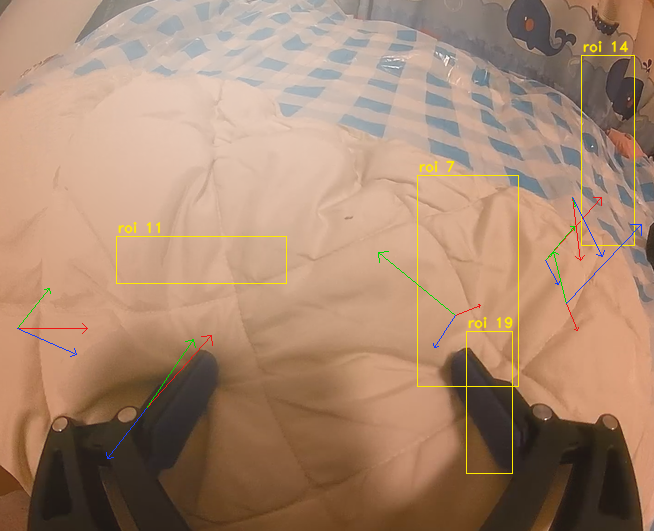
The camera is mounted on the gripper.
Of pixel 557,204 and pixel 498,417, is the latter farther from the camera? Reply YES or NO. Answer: NO
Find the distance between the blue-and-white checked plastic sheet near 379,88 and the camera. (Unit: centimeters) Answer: 44.0 centimeters
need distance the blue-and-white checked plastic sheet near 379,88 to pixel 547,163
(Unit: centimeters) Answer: 32.1 centimeters
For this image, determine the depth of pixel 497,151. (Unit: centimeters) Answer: 35.3 centimeters
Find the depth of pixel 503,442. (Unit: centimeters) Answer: 5.8 centimeters
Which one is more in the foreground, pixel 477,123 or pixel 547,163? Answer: Pixel 547,163
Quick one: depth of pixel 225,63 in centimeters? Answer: 41.7 centimeters
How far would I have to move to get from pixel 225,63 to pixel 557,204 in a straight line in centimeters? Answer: 59.6 centimeters
